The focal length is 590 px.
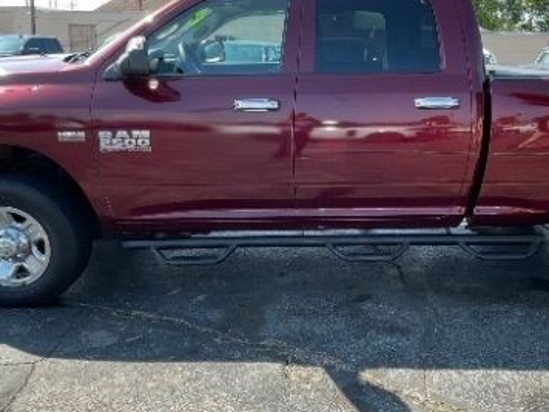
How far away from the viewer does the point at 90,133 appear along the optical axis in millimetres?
3581

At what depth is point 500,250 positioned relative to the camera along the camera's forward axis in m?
3.74

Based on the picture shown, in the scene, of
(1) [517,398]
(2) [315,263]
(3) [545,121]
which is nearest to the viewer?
(1) [517,398]

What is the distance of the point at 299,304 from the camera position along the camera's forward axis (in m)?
3.90

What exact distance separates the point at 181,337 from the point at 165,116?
1.28m

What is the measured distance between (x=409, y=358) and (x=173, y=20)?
2.38 meters

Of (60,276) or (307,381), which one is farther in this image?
(60,276)

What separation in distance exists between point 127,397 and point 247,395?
58 cm

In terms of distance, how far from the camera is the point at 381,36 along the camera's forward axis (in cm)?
356

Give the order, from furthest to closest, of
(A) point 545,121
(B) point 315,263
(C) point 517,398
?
1. (B) point 315,263
2. (A) point 545,121
3. (C) point 517,398

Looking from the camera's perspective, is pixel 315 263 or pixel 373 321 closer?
pixel 373 321

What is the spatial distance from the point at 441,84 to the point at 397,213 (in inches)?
33.9

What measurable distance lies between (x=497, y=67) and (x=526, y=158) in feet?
3.27

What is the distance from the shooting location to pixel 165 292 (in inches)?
164

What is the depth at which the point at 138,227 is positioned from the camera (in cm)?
386

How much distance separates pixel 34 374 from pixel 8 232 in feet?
3.34

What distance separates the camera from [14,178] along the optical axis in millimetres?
3795

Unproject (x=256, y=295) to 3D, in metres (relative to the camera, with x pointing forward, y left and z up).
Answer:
(4.07, 0.11, -0.60)

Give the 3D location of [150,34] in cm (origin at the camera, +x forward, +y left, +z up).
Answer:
(357, 73, 102)

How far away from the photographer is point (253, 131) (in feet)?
11.5

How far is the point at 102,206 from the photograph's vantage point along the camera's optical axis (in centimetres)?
378

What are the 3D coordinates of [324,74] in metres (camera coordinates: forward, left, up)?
(3.49, -0.30, 0.78)

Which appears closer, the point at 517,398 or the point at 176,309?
the point at 517,398
